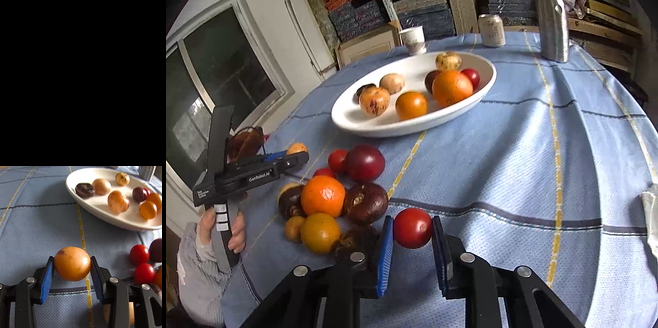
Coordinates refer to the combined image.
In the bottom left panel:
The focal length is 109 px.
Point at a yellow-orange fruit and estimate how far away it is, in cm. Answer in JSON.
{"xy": [72, 266], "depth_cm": 10.0}
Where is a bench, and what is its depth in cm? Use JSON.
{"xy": [20, 222], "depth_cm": 18.5}
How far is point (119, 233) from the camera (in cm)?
17.4
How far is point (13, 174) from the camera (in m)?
0.35
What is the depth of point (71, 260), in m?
0.10
